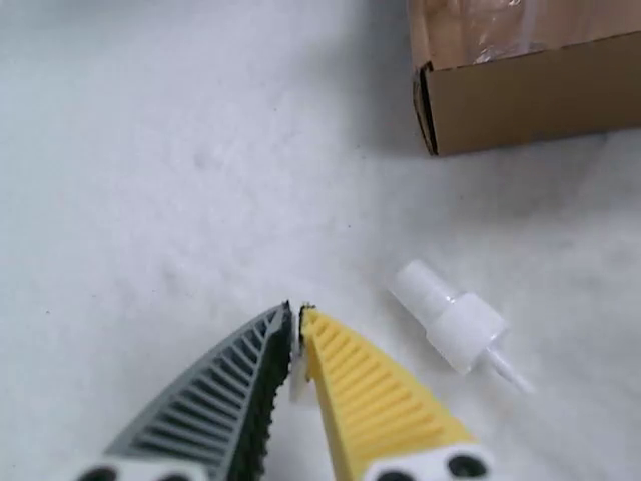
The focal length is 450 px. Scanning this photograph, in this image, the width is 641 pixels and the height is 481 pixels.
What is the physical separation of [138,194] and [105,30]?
6.02 inches

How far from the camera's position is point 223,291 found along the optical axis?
7.80 inches

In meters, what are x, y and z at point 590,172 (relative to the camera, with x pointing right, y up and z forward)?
(0.098, 0.025, 0.166)

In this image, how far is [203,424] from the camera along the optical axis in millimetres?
86

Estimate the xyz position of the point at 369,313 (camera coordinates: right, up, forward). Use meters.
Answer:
(0.018, -0.027, 0.172)

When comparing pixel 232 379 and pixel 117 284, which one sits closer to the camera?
pixel 232 379

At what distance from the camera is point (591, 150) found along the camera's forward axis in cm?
16.9

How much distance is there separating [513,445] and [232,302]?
117 mm

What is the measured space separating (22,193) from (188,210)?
0.412 feet

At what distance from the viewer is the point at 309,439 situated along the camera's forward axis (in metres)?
0.16

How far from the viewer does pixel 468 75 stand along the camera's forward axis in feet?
0.45

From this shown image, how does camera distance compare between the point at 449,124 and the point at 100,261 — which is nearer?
the point at 449,124

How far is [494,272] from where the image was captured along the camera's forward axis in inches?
6.42

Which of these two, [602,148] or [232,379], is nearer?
[232,379]

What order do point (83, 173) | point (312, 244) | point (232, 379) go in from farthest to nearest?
1. point (83, 173)
2. point (312, 244)
3. point (232, 379)

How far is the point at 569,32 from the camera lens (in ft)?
0.62

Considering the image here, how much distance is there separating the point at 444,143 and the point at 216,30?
0.575 feet

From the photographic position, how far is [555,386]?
5.62 inches

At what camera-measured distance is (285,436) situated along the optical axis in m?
0.16

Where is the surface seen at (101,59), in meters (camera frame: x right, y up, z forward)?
(-0.147, 0.122, 0.304)

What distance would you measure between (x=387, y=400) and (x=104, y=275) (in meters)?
0.18

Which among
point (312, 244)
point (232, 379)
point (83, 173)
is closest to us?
point (232, 379)

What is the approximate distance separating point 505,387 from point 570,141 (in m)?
0.10
